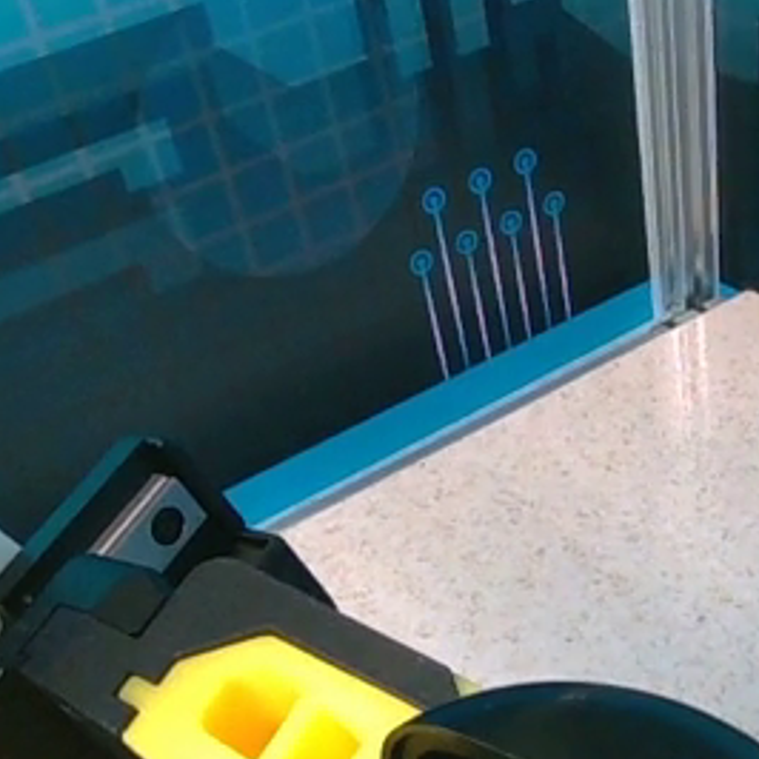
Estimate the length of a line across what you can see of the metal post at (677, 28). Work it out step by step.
True size ≈ 5.3 cm
Edge pixels: (630, 30), (710, 28)
Apparent size = √((710 − 630)² + (30 − 28)²) = 80 px
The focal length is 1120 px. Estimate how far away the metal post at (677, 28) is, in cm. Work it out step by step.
Depth = focal length × true size / apparent size = 1120 × 5.3 / 80 = 74.2 cm
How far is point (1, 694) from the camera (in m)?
0.14
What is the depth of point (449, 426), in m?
0.78
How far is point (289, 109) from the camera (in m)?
0.67
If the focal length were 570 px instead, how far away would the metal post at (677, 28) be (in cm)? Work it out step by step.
Depth = focal length × true size / apparent size = 570 × 5.3 / 80 = 37.8 cm
